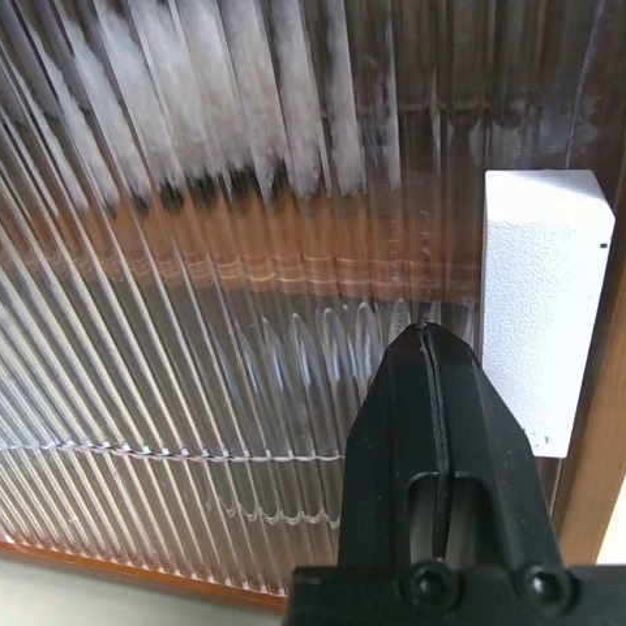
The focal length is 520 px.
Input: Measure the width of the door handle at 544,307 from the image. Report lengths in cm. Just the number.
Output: 1.9
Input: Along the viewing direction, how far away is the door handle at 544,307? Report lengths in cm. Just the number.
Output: 8.4
